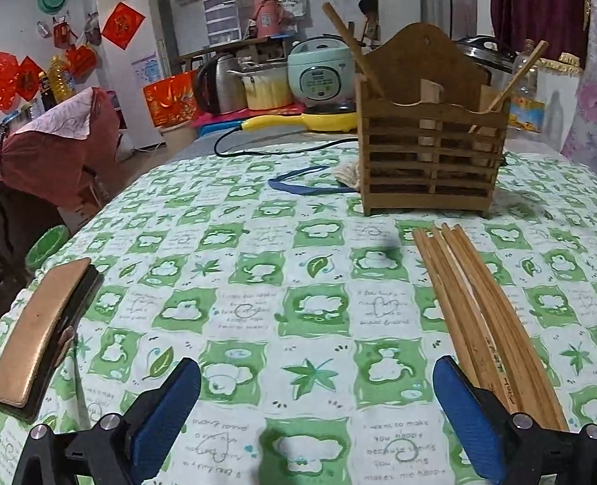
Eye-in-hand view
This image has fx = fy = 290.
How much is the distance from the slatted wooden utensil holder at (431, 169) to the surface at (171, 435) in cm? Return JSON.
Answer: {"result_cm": 28.0}
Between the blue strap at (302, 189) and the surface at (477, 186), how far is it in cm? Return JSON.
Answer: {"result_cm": 19.3}
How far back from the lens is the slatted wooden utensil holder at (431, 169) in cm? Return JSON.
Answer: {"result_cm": 25.4}
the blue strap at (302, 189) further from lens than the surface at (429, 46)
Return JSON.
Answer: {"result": true}
